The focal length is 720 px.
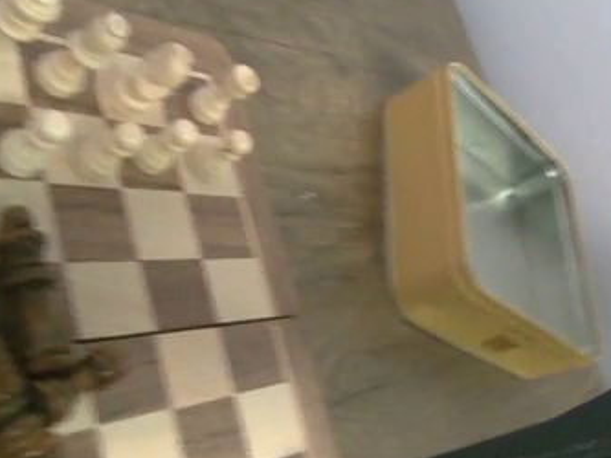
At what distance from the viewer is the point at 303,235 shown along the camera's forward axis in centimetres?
40.0

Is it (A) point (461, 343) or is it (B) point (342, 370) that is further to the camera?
(A) point (461, 343)

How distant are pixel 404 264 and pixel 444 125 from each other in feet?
0.322

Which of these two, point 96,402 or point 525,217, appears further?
point 525,217

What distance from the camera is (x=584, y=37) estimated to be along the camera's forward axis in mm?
682

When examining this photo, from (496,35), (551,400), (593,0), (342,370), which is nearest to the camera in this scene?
(342,370)

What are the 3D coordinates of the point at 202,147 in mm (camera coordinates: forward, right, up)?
(316, -43, 35)

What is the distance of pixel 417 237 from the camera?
44.0 centimetres

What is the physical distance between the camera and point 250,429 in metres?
0.289

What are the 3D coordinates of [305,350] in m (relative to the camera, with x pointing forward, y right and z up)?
(0.329, 0.001, -0.056)

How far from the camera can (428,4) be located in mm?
655

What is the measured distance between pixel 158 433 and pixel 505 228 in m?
0.411

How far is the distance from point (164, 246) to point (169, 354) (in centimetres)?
4.4

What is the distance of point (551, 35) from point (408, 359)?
43.0 centimetres

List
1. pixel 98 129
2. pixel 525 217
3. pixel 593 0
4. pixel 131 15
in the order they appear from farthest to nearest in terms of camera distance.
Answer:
pixel 593 0, pixel 525 217, pixel 131 15, pixel 98 129

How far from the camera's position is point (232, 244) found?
31.9 centimetres

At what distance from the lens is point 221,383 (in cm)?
28.7

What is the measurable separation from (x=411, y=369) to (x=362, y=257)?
0.074m

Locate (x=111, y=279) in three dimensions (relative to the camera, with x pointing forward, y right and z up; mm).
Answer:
(268, -69, -18)

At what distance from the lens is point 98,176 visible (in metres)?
0.278

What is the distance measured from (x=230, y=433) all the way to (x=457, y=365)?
0.227 meters

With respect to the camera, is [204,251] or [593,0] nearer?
[204,251]

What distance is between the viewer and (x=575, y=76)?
69.1 centimetres
